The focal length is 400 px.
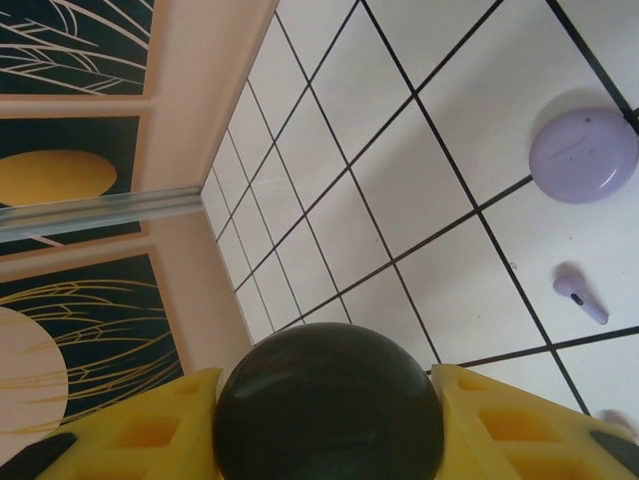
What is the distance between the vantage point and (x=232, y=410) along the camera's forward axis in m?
0.078

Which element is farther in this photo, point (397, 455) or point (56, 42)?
point (56, 42)

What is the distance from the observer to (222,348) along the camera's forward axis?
715 millimetres

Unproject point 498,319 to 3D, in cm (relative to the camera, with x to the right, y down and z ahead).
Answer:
(12.7, 5.3, 27.7)

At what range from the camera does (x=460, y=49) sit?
260mm

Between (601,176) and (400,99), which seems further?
(400,99)

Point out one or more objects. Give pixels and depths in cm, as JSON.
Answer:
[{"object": "lilac case", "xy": [584, 155], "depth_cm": 19.6}, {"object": "round black charging case", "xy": [329, 405], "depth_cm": 7.5}]

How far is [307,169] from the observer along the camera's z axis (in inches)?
17.15

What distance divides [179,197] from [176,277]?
160mm

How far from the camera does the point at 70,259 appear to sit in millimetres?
668

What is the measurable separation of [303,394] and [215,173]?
62.8 cm

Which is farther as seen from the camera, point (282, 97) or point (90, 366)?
point (90, 366)

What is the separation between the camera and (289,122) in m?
0.446

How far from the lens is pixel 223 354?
0.711m

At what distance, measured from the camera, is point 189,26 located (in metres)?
0.443

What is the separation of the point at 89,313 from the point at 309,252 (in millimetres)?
426

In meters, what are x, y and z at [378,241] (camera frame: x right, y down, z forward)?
(0.055, -0.002, 0.364)
